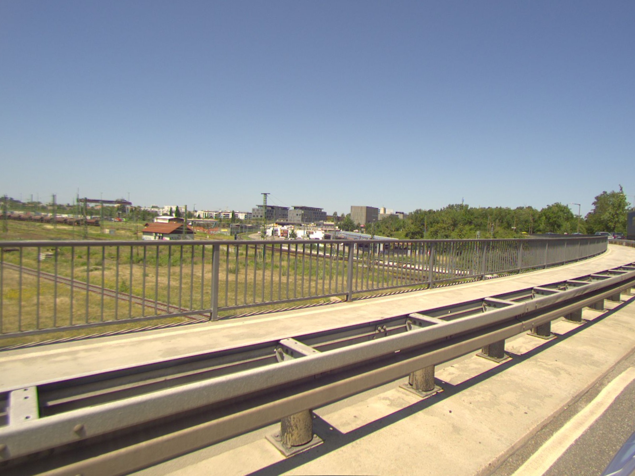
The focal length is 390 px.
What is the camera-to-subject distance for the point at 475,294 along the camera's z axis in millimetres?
7528

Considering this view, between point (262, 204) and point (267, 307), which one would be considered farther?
point (262, 204)

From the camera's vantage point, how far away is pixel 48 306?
39.5 m

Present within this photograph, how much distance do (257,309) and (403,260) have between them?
115 feet

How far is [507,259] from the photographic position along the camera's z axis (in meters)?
10.4

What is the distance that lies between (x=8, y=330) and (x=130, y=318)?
27.9 ft

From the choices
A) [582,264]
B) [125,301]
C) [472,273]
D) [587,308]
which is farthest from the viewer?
[125,301]

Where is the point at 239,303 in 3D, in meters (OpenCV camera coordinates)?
(-8.44, 6.87, 43.44)

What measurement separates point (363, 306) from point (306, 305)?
662 centimetres

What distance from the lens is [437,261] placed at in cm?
810

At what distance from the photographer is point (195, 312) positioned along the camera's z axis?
4045 cm

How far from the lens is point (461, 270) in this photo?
28.6 ft

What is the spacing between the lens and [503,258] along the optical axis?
10186mm

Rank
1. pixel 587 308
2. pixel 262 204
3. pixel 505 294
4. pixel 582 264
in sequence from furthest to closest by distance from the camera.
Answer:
1. pixel 262 204
2. pixel 582 264
3. pixel 505 294
4. pixel 587 308

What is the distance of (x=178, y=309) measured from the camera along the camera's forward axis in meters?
42.0

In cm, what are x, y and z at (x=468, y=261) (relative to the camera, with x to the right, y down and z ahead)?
(348, 52, 897)

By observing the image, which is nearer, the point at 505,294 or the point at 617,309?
the point at 617,309

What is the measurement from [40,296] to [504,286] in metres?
48.7

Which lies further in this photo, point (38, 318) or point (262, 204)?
point (262, 204)

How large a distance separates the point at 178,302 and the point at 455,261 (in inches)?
1595

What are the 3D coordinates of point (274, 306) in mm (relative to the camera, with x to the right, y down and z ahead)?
(-4525, 7064, 42644)

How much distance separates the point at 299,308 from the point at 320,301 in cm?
428

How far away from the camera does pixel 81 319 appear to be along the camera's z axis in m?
35.2
